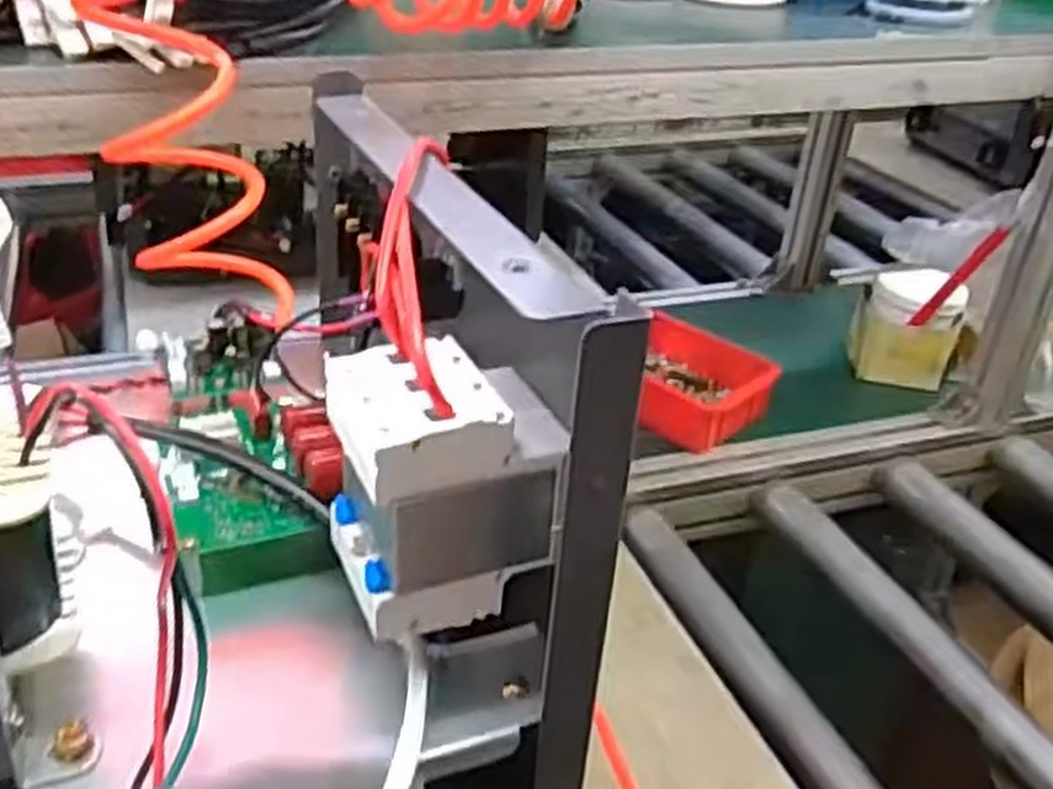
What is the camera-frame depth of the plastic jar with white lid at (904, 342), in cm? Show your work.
Opposite edges: (908, 269), (908, 390)
True size parallel to the image plane ~ 13.8 cm
Apparent size = 390 - 269 = 121 px
Focal length ~ 980 px
Distance from the camera = focal length * true size / apparent size = 980 * 13.8 / 121 = 111.8 cm
